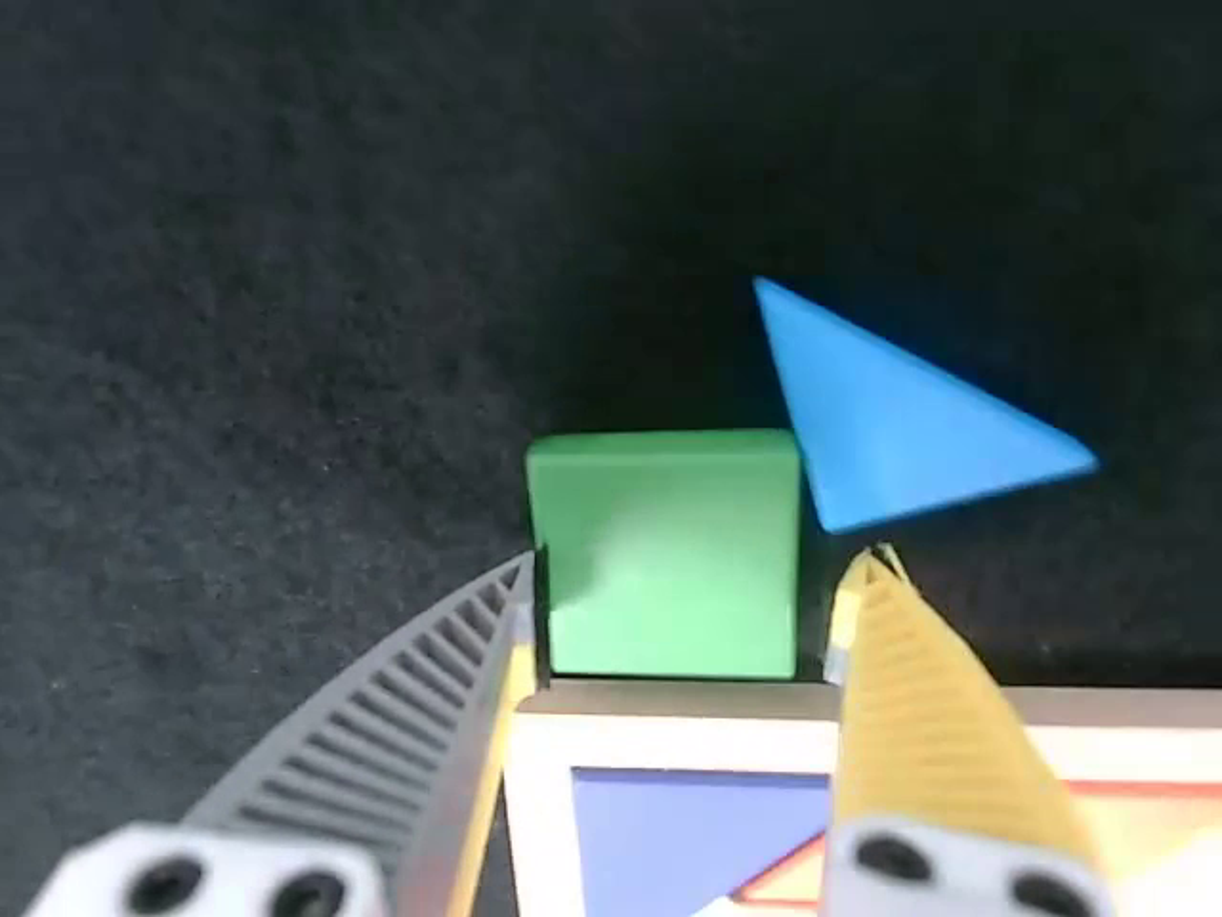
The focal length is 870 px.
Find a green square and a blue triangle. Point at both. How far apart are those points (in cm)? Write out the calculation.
Green square: at (667, 554), depth ≈ 11.5 cm
Blue triangle: at (898, 423), depth ≈ 10.8 cm
Difference across the image ≈ 3.3 cm
Depth difference = 11.5 - 10.8 = 0.7 cm
Distance = sqrt(difference across the image^2 + depth difference^2) = sqrt(3.3^2 + 0.7^2) = 3.4 cm
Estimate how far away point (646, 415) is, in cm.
12.0
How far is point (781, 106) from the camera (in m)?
0.103
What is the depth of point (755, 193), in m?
0.107
